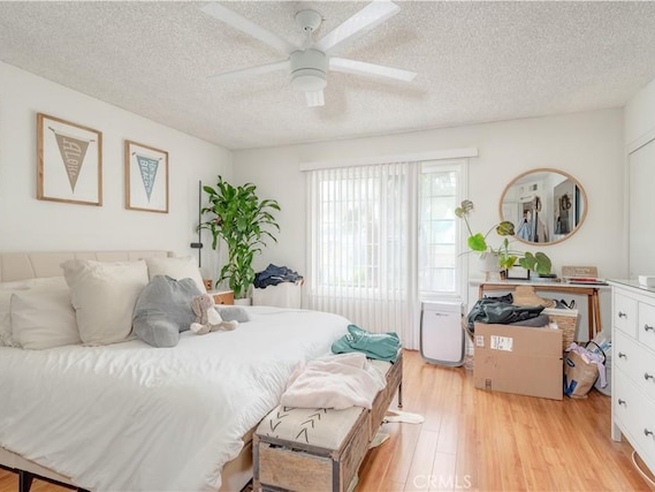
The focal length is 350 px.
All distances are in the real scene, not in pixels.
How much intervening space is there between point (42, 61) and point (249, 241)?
8.53ft

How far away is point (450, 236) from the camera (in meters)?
3.86

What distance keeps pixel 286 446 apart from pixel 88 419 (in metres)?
0.84

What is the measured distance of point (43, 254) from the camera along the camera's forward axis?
250 centimetres

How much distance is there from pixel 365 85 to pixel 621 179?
101 inches

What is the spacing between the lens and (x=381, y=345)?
219 centimetres

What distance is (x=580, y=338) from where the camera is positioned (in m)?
3.32

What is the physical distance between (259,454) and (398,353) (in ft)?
3.91

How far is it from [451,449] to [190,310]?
1.78m

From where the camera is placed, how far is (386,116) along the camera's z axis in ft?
11.3

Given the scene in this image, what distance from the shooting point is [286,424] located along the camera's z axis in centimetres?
137

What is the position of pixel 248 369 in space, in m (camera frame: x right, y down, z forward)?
(-0.36, 0.55, 1.56)

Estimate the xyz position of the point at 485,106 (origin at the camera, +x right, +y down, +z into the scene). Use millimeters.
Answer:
(1424, -1260, 3160)

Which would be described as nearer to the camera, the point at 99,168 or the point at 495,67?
the point at 495,67

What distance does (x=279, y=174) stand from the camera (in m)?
4.48

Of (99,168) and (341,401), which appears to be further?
(99,168)

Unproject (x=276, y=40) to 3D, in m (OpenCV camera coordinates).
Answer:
(-0.25, -1.01, 1.72)

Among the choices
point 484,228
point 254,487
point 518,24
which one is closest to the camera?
point 254,487

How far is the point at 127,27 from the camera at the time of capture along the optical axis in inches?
77.3

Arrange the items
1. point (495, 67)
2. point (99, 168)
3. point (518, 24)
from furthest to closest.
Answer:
point (99, 168), point (495, 67), point (518, 24)

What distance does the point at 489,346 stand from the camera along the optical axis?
2.85 meters

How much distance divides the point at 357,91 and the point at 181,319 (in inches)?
85.8

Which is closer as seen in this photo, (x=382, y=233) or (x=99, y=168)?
(x=99, y=168)
